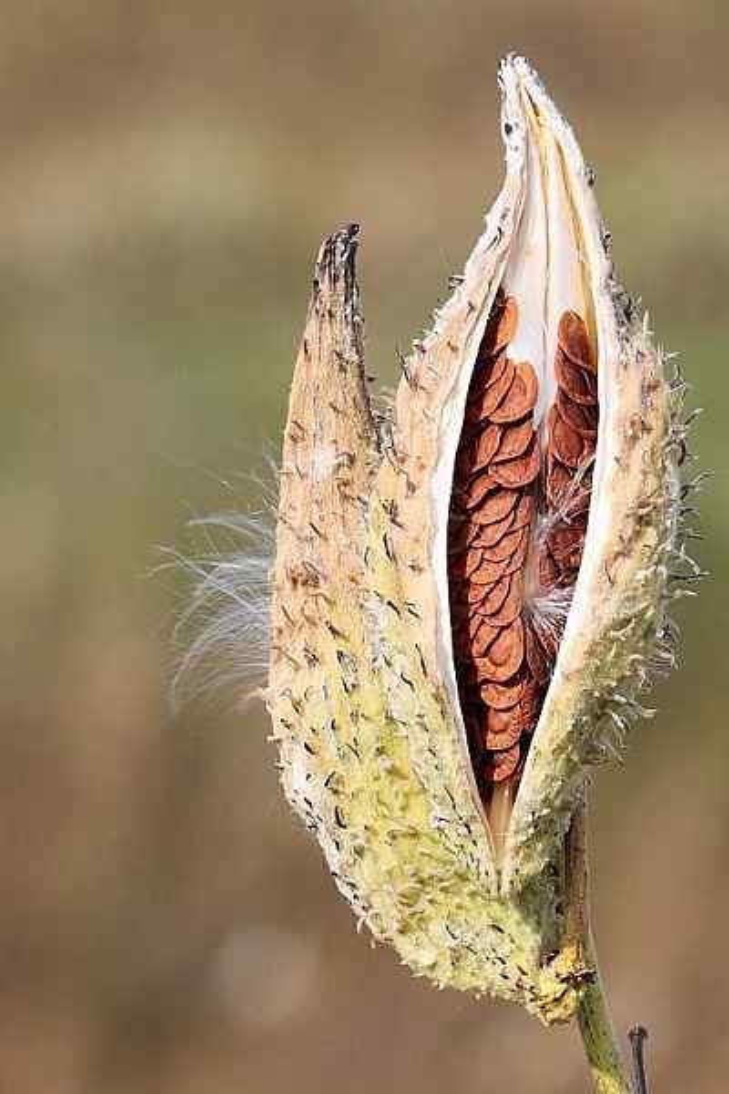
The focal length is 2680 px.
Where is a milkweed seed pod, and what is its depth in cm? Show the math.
Position in the image: (478, 582)
Opposite edges: (441, 983), (522, 64)
Apparent size = √((522 − 441)² + (983 − 64)²) = 923 px
Real size ≈ 10.0 cm
Depth = focal length × real size / apparent size = 2680 × 10.0 / 923 = 29.0 cm
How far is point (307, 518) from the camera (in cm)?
30.3
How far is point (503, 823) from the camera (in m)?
0.29
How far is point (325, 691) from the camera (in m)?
0.30
